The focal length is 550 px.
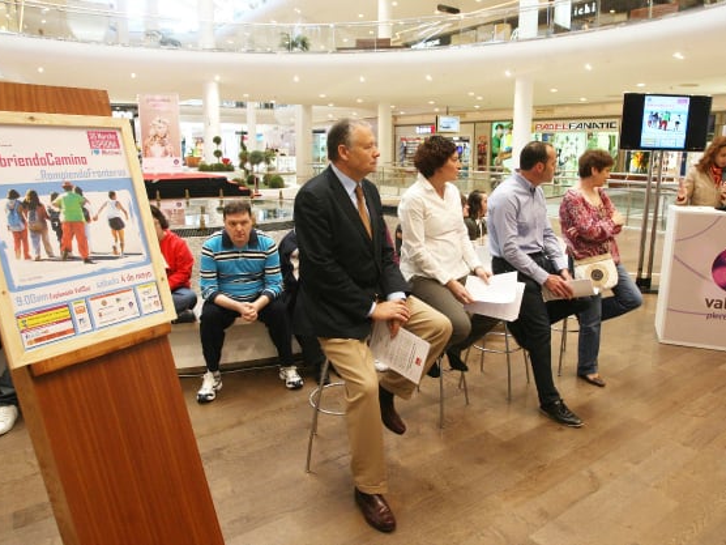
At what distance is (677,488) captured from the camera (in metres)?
2.38

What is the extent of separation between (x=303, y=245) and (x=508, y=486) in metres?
1.39

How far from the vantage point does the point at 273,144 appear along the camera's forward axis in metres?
32.5

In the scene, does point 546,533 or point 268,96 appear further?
point 268,96

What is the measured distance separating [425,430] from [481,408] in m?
0.45

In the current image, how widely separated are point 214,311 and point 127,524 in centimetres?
201

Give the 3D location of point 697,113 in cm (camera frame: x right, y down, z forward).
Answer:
(318, -151, 508)

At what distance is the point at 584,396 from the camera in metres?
3.35

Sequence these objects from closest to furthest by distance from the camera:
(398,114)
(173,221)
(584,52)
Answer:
(173,221), (584,52), (398,114)

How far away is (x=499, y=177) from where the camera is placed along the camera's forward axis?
1390 centimetres

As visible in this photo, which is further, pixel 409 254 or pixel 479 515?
pixel 409 254

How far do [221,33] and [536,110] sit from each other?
37.9 feet

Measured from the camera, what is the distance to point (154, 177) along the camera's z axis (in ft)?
33.5

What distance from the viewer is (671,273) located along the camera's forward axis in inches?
163

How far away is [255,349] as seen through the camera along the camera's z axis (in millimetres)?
3787

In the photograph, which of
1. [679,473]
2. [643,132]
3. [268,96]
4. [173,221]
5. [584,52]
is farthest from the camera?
[268,96]

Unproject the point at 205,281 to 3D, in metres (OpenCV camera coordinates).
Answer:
(-0.97, 0.06, 3.39)

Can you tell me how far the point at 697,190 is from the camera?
464cm

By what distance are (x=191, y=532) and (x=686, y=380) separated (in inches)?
129

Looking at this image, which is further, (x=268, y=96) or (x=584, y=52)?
(x=268, y=96)

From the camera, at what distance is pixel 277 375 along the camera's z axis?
146 inches

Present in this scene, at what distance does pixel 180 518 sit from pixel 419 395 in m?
2.02

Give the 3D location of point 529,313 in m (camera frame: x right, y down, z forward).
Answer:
(0.93, 0.23, 3.01)
